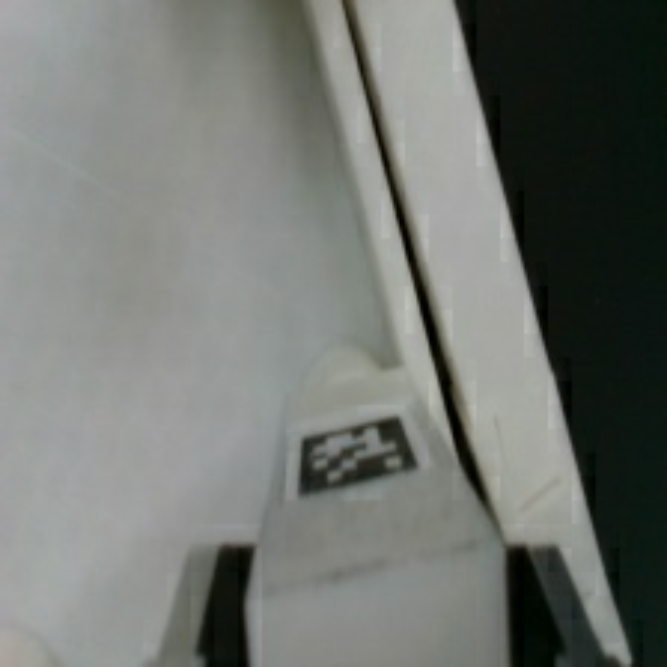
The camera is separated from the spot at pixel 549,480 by 4.8 inches.
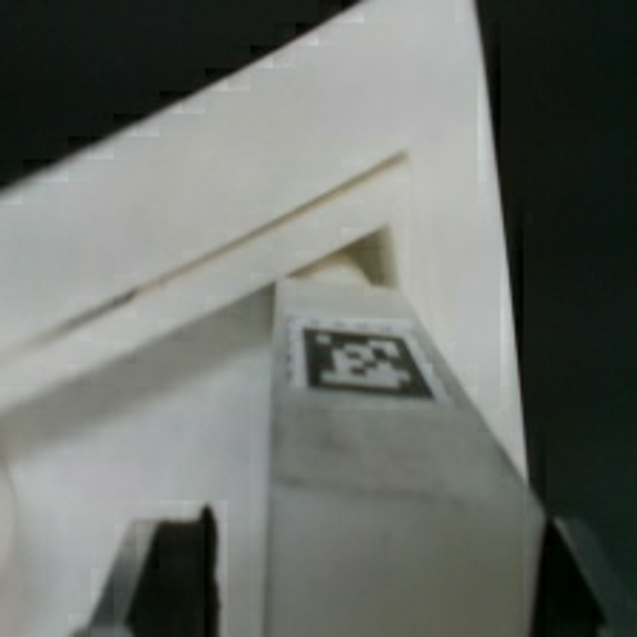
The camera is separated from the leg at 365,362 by 3.1 inches.
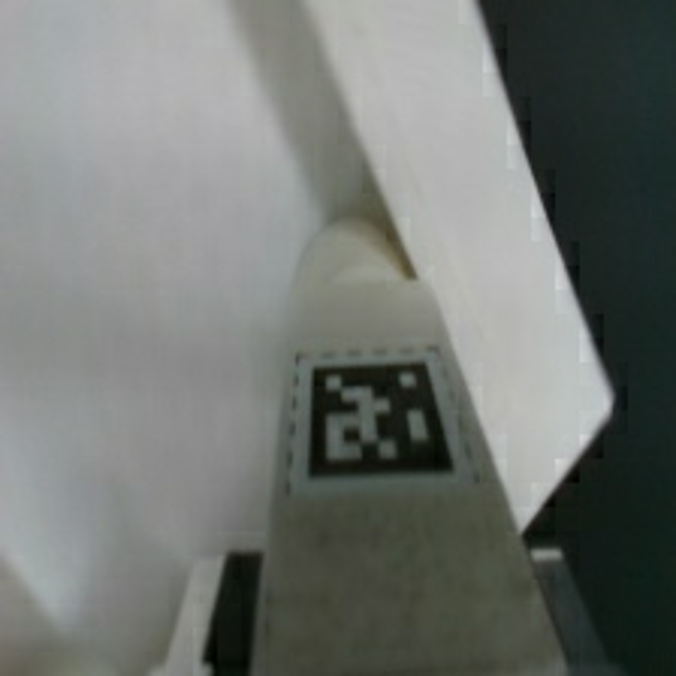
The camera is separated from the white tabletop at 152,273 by 5.0 inches.
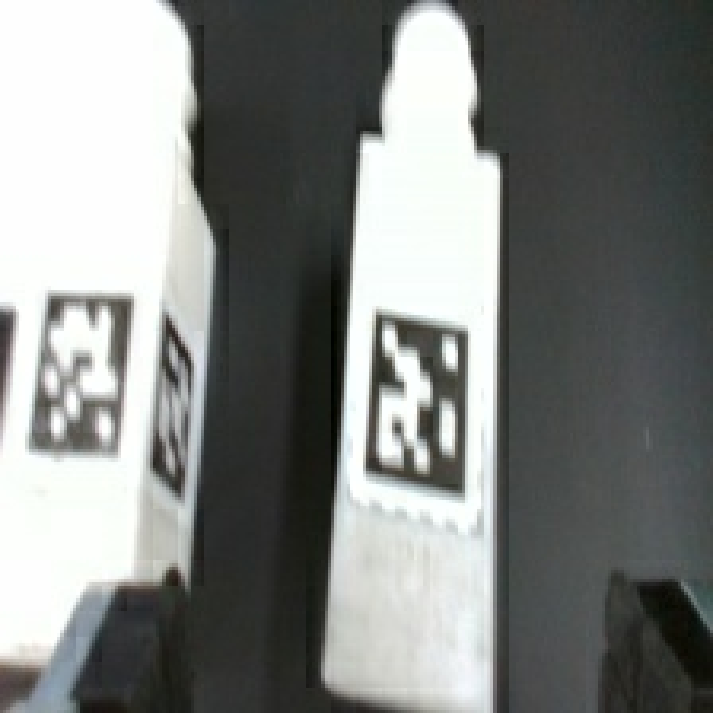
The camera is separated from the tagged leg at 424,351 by 4.1 inches.
